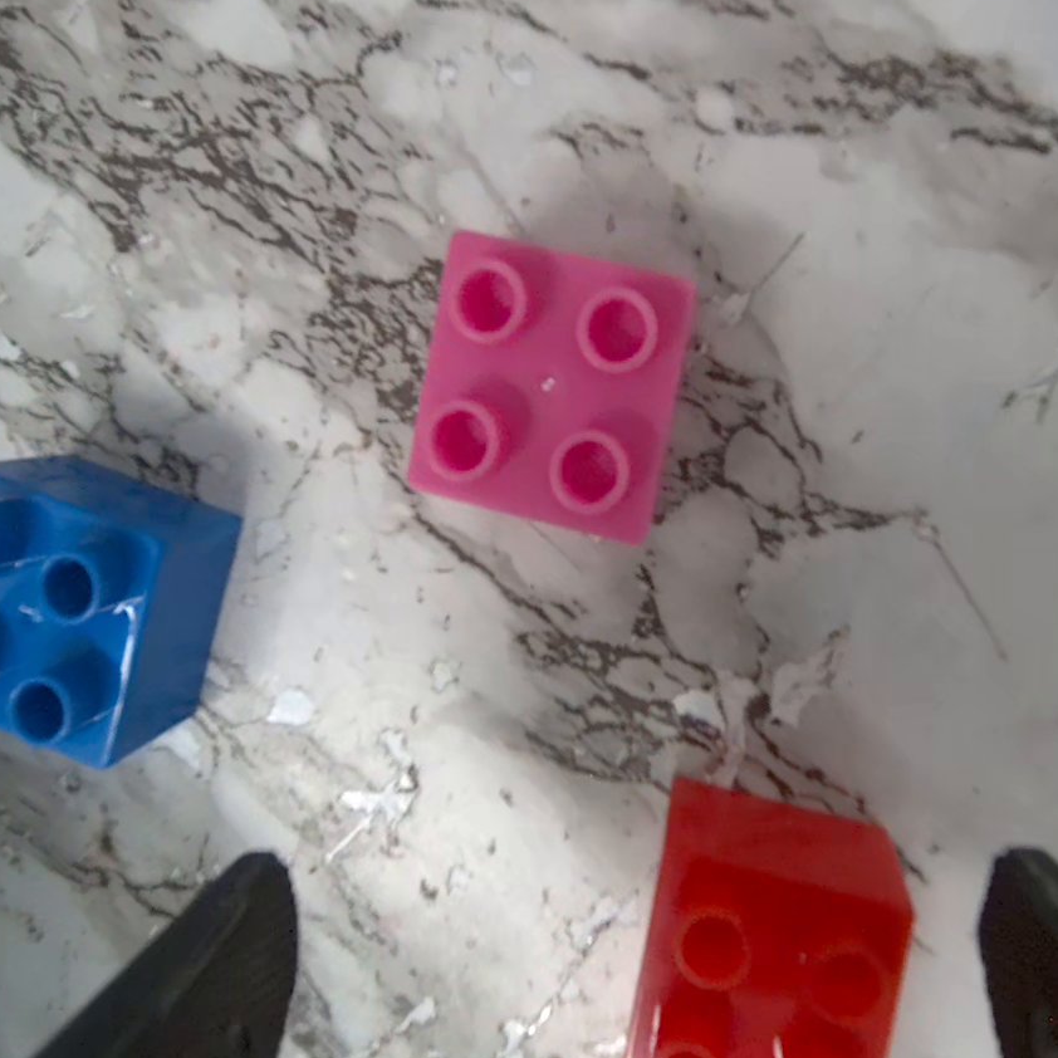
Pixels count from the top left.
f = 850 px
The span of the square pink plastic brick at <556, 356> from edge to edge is 3 cm.
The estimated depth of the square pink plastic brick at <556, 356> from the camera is 10 cm.
